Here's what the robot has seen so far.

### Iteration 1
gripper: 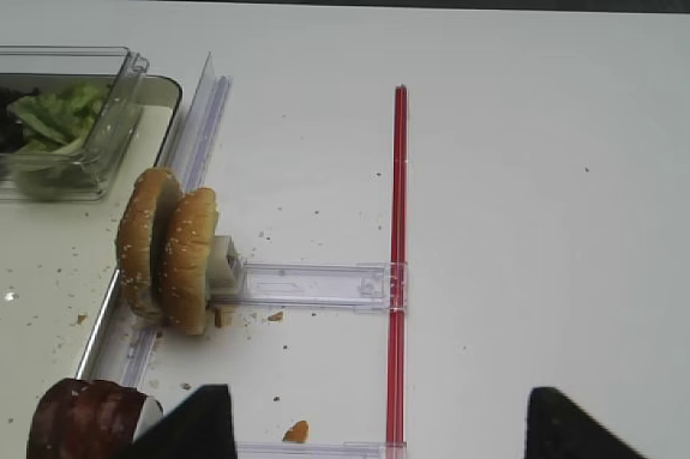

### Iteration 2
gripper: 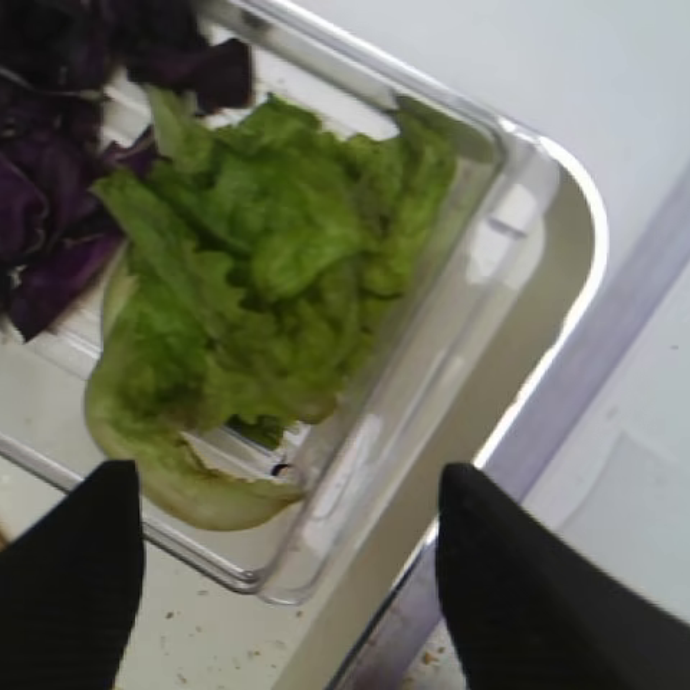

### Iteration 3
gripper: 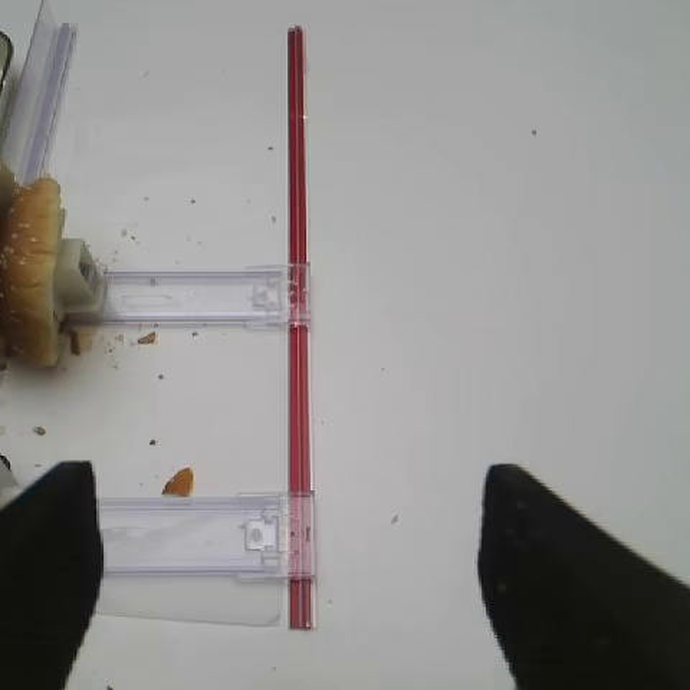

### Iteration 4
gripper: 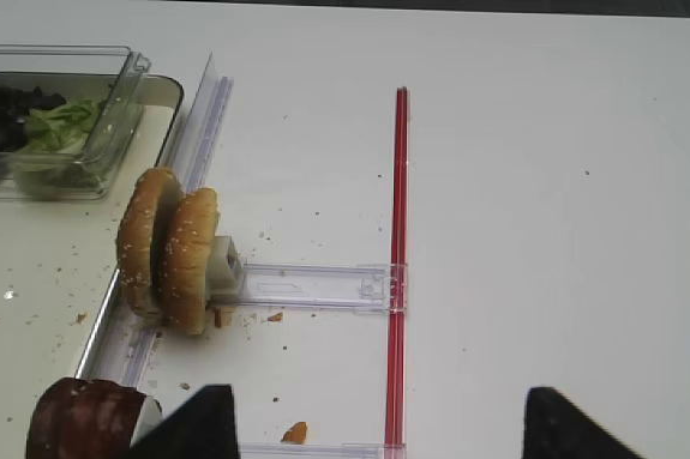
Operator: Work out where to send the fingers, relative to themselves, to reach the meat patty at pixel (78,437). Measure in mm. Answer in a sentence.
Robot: The move is 143 mm left, 103 mm down and 133 mm forward.
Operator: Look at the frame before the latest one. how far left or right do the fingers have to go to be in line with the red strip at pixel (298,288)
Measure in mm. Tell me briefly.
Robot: 6 mm right, roughly.
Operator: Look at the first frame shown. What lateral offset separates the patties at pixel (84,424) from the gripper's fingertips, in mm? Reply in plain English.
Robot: 142 mm left to line up with the patties at pixel (84,424).
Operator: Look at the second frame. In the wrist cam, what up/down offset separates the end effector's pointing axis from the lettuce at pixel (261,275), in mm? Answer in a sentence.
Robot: Moving 20 mm up aligns it.
